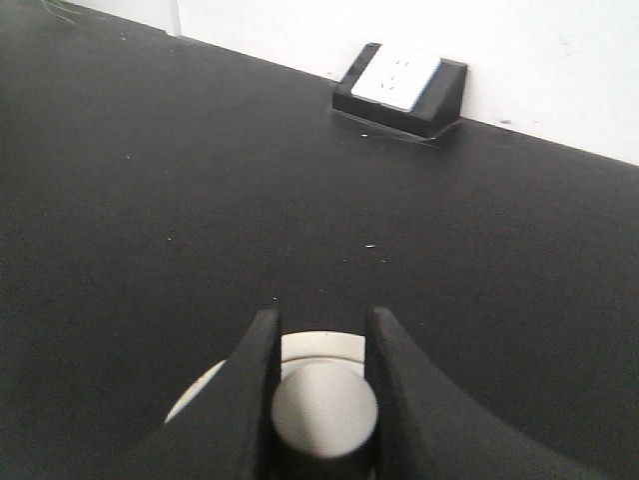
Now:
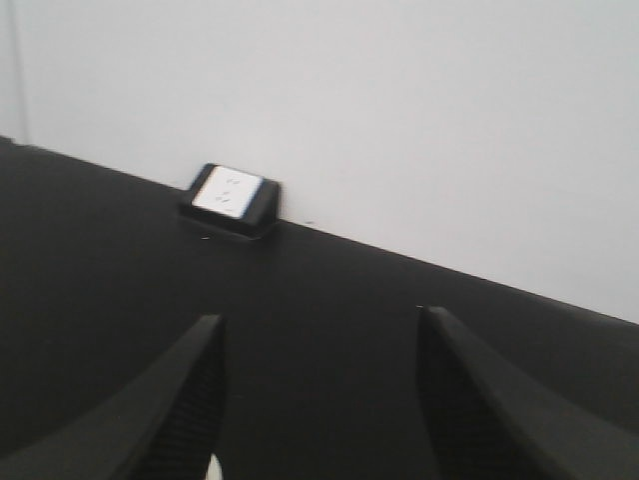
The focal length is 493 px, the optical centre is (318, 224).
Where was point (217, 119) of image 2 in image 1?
out of view
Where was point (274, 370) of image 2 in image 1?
[456, 316]
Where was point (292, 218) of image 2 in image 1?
[480, 115]
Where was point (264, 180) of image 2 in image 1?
[443, 61]
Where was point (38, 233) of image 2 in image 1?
[176, 122]
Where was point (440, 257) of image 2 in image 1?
out of view
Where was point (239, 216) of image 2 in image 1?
[409, 108]
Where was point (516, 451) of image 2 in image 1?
on the gripper
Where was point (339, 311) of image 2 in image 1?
[558, 242]
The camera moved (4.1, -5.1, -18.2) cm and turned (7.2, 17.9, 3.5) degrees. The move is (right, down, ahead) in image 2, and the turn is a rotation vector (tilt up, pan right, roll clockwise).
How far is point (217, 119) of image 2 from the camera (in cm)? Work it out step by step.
Match in image 1: out of view, so can't triangulate
Depth by eye: about 83.4 cm
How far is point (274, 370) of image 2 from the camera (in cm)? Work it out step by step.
Match in image 1: (456, 316)
Lens distortion: small
Corrected for the turn = (456, 316) rotated by (-7.2, -17.9, -3.5) degrees = (307, 374)
Disparity in x = 307 - 274 = 33 px
Pixels from centre = 307 - 318 = -11 px
Depth = (focal length * move right - pixels from centre * move ahead) / disparity = (493 * 4.1 - (-11) * (-18.2)) / 33 = (2021.3 - 200.2) / 33 = 1821.1 / 33 = 55.2 cm
